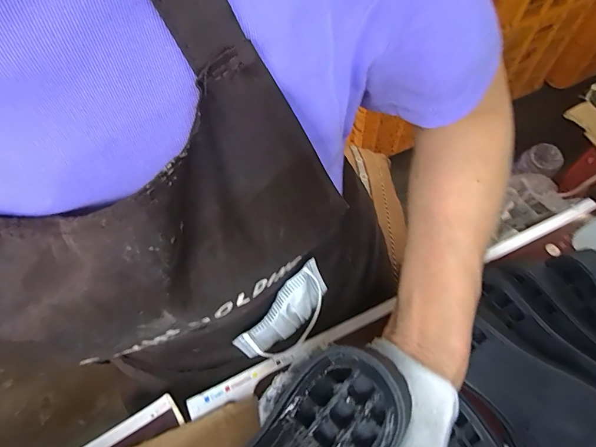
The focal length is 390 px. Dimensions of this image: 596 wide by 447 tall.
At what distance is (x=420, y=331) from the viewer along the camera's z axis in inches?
10.00

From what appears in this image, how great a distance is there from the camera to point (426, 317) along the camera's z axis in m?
0.26

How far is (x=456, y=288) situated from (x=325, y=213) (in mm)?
102

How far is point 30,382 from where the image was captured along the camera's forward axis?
3.787 feet

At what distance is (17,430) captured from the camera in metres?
1.09

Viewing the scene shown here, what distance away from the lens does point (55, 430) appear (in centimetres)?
106.3

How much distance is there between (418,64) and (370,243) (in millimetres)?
222

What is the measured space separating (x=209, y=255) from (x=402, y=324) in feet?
0.48

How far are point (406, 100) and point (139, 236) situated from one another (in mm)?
191

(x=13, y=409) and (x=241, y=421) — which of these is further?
(x=13, y=409)

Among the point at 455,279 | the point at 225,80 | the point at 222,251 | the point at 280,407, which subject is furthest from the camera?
the point at 455,279

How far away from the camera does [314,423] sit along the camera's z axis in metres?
0.20

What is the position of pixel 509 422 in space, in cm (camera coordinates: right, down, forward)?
(16.5, 15.5, 30.1)

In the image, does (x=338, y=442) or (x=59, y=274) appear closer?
(x=59, y=274)

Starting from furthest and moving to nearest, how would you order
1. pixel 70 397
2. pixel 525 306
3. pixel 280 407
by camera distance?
pixel 70 397
pixel 525 306
pixel 280 407

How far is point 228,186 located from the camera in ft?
0.58

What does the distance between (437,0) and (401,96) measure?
6.4cm

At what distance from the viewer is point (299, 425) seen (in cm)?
20.9

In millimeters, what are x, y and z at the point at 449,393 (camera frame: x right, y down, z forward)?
(86, 97, 219)

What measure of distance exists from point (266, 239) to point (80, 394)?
1170 millimetres

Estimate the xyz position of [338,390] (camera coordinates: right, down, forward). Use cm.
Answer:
(2.1, 8.8, 20.3)

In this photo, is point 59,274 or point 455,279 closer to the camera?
point 59,274

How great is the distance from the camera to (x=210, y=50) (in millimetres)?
148
